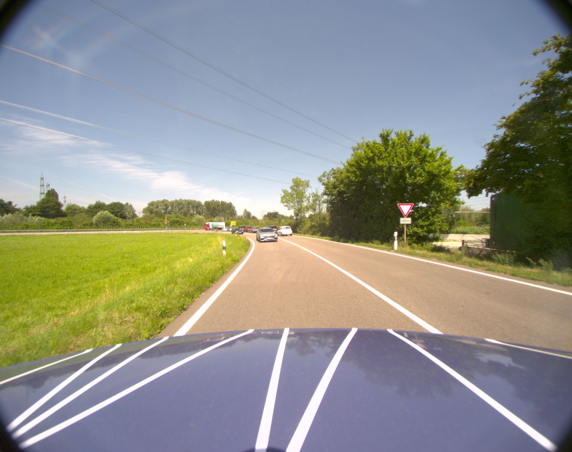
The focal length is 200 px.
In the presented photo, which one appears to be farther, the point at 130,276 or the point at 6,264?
the point at 6,264

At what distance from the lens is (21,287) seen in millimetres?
9212

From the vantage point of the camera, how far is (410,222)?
34.8ft

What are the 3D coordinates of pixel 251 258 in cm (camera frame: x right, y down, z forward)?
(-190, 161, 1072)

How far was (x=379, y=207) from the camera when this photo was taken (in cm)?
1513

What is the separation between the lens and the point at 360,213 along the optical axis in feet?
57.9

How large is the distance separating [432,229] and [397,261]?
4.89 metres

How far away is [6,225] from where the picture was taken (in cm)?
6027

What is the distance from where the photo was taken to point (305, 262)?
356 inches

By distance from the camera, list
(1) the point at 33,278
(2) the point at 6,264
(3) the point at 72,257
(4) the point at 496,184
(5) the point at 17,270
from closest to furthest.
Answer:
1. (4) the point at 496,184
2. (1) the point at 33,278
3. (5) the point at 17,270
4. (2) the point at 6,264
5. (3) the point at 72,257

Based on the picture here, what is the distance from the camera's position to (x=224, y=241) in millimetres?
28665

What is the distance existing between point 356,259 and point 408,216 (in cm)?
402

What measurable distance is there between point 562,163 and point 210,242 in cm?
3108

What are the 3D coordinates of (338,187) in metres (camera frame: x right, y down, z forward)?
(5.15, -4.11, 20.07)

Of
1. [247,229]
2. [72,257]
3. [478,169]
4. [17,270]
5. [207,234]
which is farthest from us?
[247,229]

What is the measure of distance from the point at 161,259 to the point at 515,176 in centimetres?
2099

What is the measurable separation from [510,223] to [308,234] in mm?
21551

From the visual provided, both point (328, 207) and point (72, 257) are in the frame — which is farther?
point (328, 207)

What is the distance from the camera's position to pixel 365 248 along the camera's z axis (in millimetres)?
13224

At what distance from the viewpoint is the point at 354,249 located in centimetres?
1259

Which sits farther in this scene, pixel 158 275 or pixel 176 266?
pixel 176 266

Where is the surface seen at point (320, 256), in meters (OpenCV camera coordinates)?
(1.78, 1.48, 10.68)

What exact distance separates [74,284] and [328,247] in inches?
540
